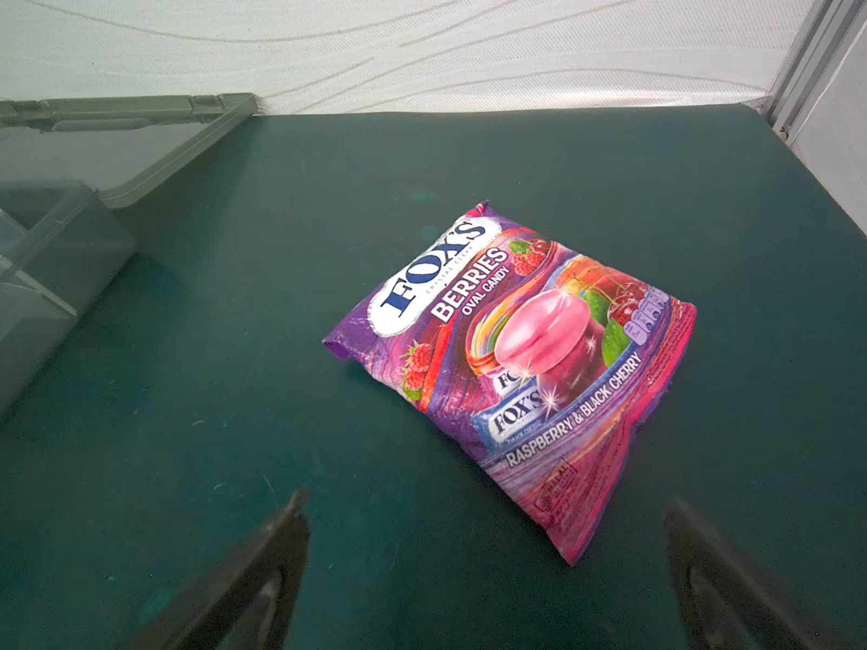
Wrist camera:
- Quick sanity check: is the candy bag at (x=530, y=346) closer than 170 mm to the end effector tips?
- yes
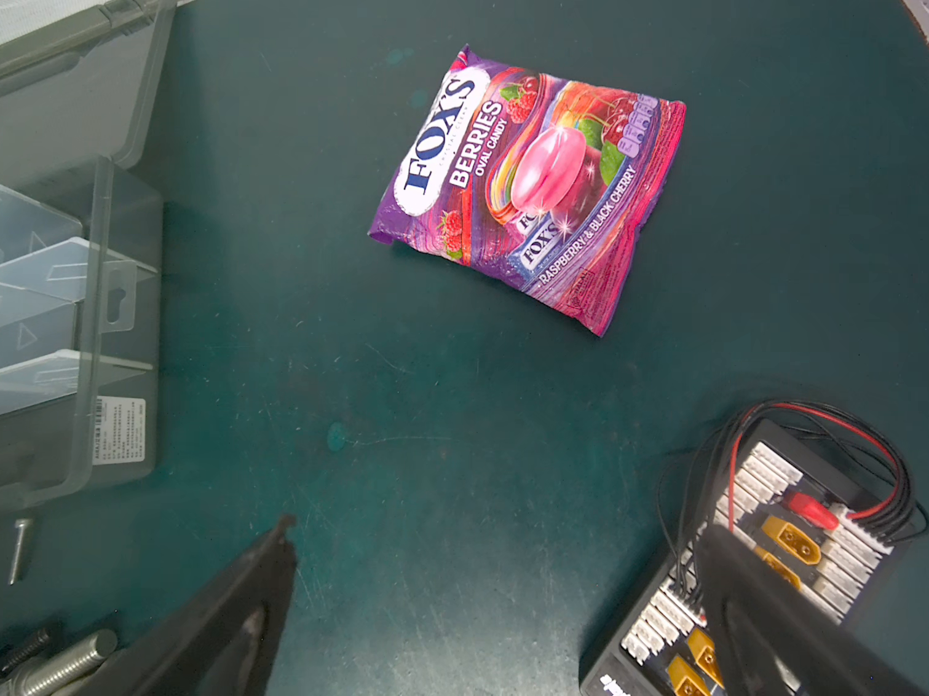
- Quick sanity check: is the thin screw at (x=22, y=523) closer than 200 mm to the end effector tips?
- no
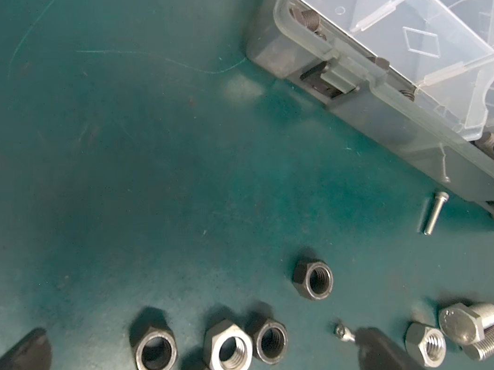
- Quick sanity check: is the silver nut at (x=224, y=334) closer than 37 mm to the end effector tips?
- no
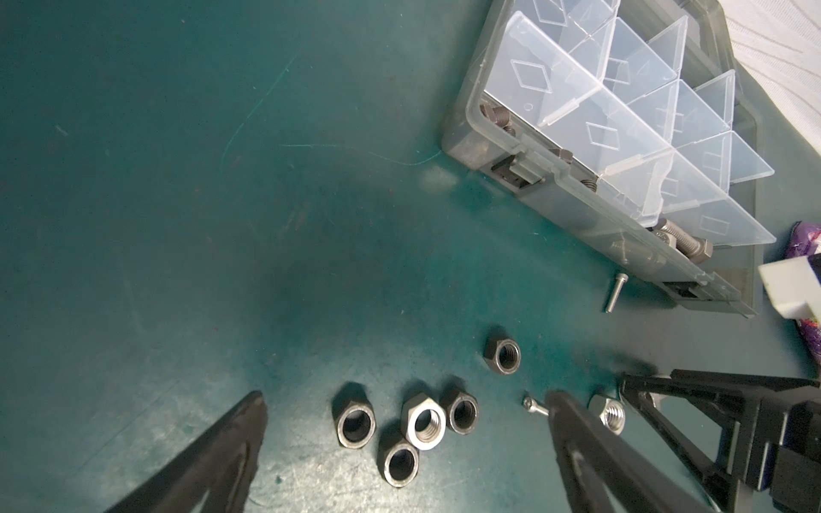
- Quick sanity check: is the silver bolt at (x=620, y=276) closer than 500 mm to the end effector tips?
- yes
